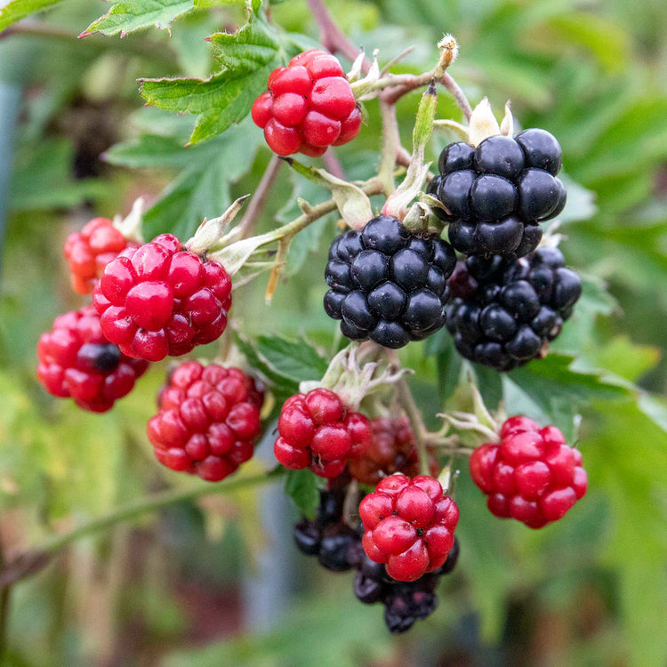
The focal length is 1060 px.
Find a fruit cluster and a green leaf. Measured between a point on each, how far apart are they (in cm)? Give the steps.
Fruit cluster: pixel (366, 308), depth ≈ 14.8 cm
Green leaf: pixel (192, 176), depth ≈ 19.9 cm
Gap across the image ≈ 4.1 cm
Depth gap = 19.9 - 14.8 = 5.1 cm
Total distance = √(gap across the image² + depth gap²) = √(4.1² + 5.1²) = 6.5 cm
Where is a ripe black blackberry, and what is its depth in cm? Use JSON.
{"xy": [510, 306], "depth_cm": 16.3}
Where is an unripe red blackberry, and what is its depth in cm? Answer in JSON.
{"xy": [163, 300], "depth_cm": 14.5}
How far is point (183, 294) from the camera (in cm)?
14.8
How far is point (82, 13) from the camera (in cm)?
26.1
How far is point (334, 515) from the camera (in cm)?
17.5
